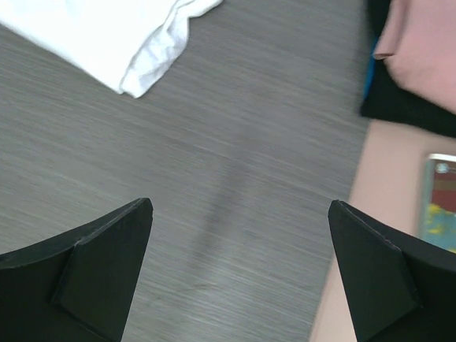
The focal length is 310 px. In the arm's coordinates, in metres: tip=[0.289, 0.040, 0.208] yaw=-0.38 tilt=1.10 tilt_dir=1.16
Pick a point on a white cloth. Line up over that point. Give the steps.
White cloth: at (121, 31)
Going straight down, the gripper lands at: (227, 225)
Offset right in the image ≈ -0.121 m
Offset up in the image ≈ 0.204 m
Image right, in the arm's axes = (cos(yaw), sin(yaw)) = (cos(-0.38), sin(-0.38)) = (0.929, -0.371)
Image up, in the arm's axes = (-sin(yaw), cos(yaw)) = (0.371, 0.929)
Move = offset right · image right + offset up · image up = -0.121 · (0.929, -0.371) + 0.204 · (0.371, 0.929) = (-0.037, 0.234) m
New position = tip + move = (0.289, 0.040) + (-0.037, 0.234) = (0.252, 0.274) m
Length of the move = √((-0.037)² + 0.234²) = 0.237 m
Lined up to begin with (within 0.02 m)? 0.237 ≥ 0.02, so no
